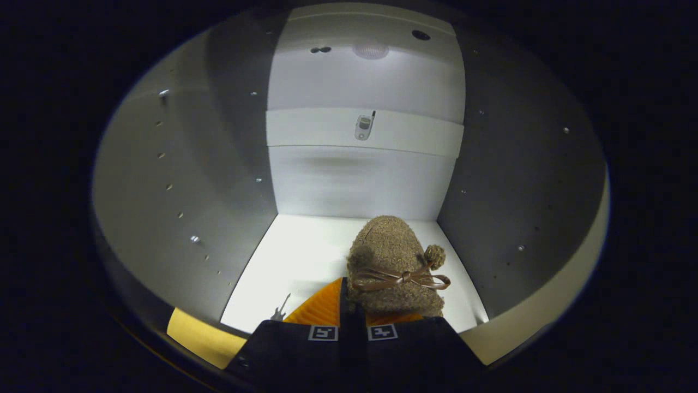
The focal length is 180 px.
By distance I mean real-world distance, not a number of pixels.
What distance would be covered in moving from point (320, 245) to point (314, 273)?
0.061 m

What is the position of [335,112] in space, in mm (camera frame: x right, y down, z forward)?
(-27, -159, 239)

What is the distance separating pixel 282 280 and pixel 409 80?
1.255 ft

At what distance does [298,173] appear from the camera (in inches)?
11.69

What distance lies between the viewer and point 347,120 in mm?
246

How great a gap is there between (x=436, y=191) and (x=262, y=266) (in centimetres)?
33.0

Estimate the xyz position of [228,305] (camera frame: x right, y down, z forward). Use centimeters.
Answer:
(-15.6, 14.5, 14.4)

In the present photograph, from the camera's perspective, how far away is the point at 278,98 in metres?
0.222

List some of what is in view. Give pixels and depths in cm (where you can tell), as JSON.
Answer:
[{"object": "thin brown ribbon bow", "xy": [401, 279], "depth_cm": 10.8}, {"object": "horizontal white rail", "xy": [327, 128], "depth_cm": 25.3}, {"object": "back wall", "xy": [354, 180], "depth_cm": 30.3}, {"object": "white floor panel", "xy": [305, 262], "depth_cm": 23.8}, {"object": "small metal fitting", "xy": [363, 127], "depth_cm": 25.2}, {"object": "small pompom", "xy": [434, 255]}]

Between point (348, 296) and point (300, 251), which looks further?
point (300, 251)

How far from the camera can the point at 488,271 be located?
173 mm

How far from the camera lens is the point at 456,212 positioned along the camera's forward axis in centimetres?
27.8

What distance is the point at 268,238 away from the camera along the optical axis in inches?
10.78

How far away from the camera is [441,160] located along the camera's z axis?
0.908 ft

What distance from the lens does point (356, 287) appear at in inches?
4.22

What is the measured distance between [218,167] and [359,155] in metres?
0.207

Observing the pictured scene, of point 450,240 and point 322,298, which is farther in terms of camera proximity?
point 450,240

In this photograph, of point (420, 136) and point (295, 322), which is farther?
point (420, 136)
